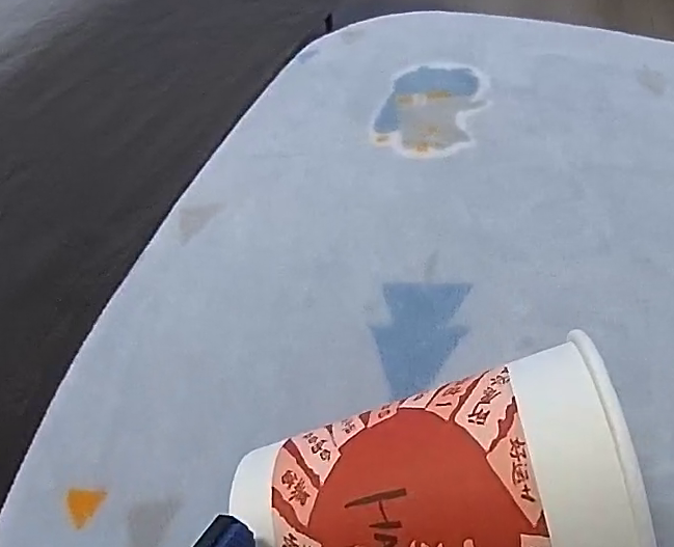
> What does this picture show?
A white paper cup with a red and pink printed design lies on its side on a pale mat decorated with coloured shapes.
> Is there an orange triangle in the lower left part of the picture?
Yes, there is an orange triangle there.
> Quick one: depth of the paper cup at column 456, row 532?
approximately 10.4cm
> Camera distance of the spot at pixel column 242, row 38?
approximately 78.3cm
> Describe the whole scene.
A paper cup with a red circle and pink panels of writing lies tipped over on a light grey-blue mat with rounded corners. The mat is patterned with blue, orange and grey shapes, and a dark surface is visible to the left. A small part of a dark blue object pokes in at the bottom edge.
